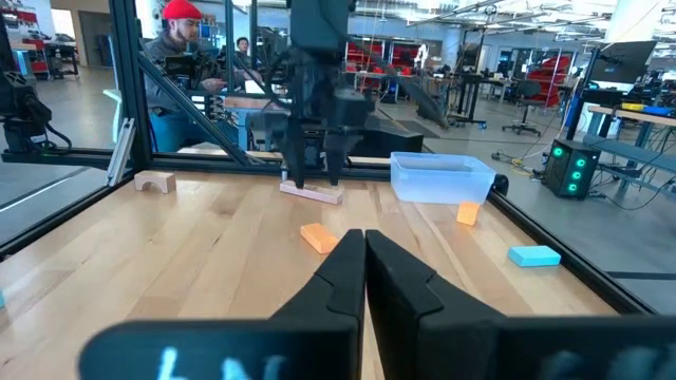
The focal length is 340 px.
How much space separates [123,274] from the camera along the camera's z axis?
1.290 feet

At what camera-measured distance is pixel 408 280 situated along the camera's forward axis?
73 mm

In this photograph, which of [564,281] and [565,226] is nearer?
[564,281]

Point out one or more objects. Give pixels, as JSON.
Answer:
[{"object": "person", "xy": [181, 42]}]

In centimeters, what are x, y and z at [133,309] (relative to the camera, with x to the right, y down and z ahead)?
(-20.4, 12.2, 34.3)

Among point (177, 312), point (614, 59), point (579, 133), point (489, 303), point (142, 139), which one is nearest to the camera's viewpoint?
point (177, 312)

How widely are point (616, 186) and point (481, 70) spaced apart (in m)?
2.05

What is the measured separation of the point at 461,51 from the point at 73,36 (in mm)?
4578

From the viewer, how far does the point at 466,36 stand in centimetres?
429.4

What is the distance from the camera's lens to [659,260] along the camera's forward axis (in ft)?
7.38

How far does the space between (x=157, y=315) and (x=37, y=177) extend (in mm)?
559

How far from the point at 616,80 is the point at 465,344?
340.8cm

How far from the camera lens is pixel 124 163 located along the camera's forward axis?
68.6 cm

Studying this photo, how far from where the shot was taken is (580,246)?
2371mm

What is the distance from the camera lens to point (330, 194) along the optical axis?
0.64 meters

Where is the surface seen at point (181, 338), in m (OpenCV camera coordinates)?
(-0.016, 0.015, 0.035)

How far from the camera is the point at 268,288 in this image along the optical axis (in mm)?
391

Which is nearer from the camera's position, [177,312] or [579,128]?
[177,312]
